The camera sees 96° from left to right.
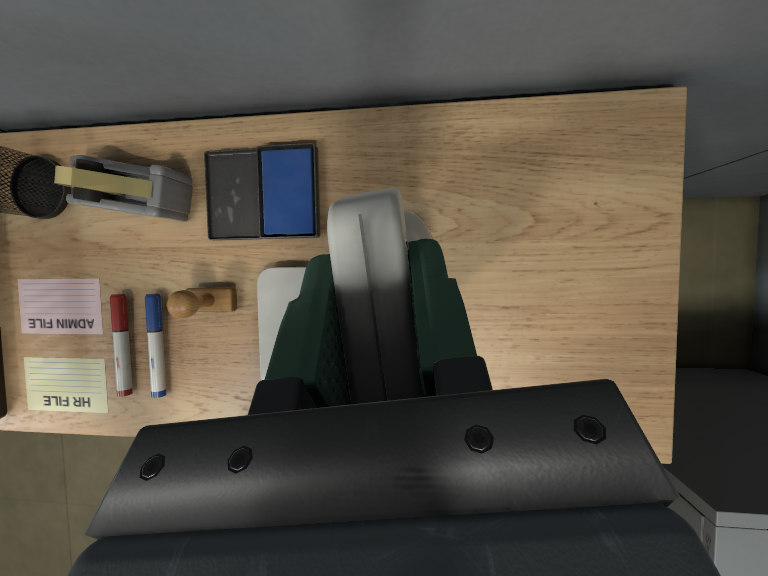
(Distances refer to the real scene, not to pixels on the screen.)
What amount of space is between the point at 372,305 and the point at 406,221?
0.147 meters

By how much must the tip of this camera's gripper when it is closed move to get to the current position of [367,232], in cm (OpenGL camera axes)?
(-0.4, 1.6, 2.6)

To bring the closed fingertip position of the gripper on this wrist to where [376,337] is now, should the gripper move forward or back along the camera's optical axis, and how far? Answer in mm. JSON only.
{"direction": "back", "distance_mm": 28}

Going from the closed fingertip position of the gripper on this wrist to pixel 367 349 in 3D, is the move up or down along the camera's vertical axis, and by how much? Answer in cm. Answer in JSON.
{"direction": "down", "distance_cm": 1.9}

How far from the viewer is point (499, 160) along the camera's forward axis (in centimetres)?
39.7

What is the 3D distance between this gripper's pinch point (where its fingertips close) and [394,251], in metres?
0.029

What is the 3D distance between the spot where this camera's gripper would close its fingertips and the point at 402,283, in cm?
2.8

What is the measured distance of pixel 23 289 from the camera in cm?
48.2

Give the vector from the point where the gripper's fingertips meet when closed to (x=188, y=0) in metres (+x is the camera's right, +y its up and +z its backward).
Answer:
(-0.145, 0.215, -0.128)

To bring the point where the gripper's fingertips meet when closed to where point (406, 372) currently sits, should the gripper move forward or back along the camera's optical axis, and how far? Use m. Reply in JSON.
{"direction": "back", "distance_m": 0.027}

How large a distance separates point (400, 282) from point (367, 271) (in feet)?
0.034

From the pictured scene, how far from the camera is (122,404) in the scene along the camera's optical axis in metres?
0.476

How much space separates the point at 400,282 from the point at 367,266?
11mm

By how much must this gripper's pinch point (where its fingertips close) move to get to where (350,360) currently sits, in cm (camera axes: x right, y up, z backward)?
(-0.9, -2.3, 2.5)

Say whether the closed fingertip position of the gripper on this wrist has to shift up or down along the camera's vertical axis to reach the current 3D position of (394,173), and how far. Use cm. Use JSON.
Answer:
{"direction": "up", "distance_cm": 13.6}

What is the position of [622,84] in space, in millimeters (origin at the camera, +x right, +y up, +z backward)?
(269, 229, -390)

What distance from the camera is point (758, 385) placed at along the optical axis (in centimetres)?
96.0

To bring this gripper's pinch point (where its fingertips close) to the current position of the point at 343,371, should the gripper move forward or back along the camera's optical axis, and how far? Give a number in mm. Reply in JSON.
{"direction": "back", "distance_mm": 23}

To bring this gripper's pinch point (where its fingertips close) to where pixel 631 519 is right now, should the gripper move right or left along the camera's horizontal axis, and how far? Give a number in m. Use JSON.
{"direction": "right", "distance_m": 0.034}

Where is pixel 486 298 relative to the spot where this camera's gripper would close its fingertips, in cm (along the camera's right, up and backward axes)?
(12.2, -1.3, -27.7)
